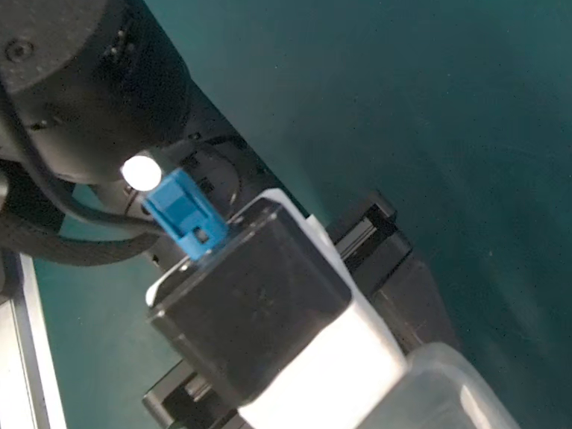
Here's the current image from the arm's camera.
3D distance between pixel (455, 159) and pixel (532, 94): 0.063 meters.
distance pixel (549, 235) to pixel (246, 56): 0.246 meters.
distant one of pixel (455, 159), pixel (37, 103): Pixel (455, 159).
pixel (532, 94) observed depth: 0.286 meters.
